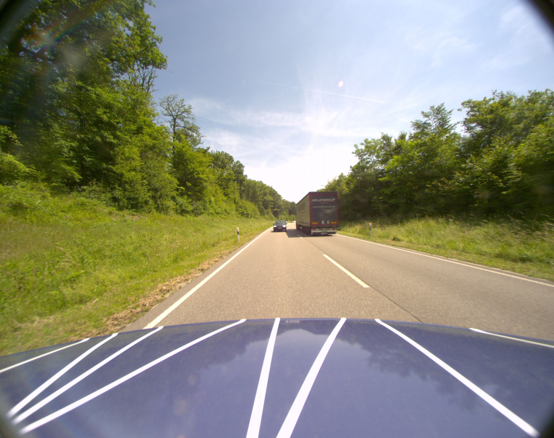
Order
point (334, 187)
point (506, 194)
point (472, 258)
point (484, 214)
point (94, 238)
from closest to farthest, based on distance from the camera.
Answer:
point (472, 258) < point (94, 238) < point (506, 194) < point (484, 214) < point (334, 187)

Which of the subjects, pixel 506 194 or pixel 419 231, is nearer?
pixel 506 194

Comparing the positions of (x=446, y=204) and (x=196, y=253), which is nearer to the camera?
(x=196, y=253)

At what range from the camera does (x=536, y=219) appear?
948 cm

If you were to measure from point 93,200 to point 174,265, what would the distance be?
31.5 feet

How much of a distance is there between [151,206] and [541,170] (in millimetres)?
25164

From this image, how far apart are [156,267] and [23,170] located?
8.03 m

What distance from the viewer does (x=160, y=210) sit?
1711cm

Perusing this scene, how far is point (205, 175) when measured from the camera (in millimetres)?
23501

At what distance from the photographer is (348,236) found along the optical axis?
17.5 meters

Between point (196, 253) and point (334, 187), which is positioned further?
point (334, 187)

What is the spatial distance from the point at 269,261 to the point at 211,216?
20.9m

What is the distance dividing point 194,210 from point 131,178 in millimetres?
8552

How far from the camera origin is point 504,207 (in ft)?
38.2

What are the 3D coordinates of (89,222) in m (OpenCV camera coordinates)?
(-9.39, 0.09, 9.66)

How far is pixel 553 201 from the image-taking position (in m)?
9.10

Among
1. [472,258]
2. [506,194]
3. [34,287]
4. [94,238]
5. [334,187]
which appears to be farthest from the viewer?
[334,187]

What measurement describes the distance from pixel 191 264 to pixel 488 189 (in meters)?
19.1

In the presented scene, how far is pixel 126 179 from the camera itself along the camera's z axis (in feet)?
46.6

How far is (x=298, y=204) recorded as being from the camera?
27.0m

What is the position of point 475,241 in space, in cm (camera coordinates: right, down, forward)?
(972, 100, 958)

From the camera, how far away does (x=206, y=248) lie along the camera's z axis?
11.3 metres

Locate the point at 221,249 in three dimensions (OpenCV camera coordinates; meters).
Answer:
(-3.37, 1.71, 11.68)
